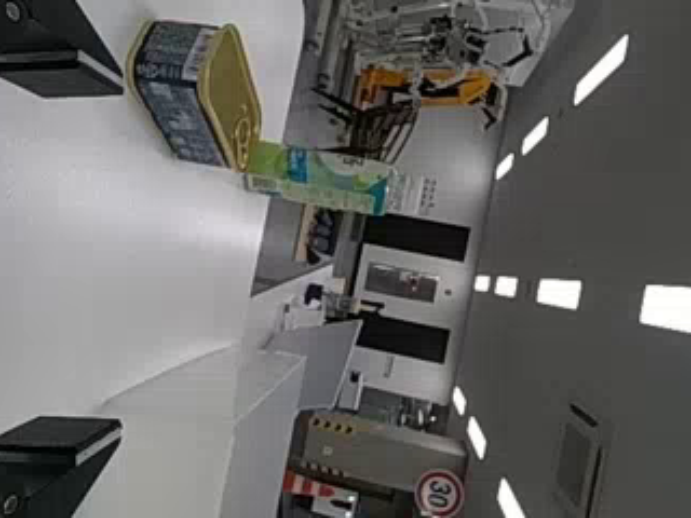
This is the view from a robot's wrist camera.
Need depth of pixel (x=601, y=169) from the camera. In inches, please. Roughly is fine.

187 inches

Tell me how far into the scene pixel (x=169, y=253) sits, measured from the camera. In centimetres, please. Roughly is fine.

36 centimetres

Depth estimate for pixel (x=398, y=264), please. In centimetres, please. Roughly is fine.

1138 centimetres

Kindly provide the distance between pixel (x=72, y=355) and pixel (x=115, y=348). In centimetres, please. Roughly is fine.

4 centimetres

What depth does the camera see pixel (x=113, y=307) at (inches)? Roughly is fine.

12 inches

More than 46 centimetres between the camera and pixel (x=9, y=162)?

no

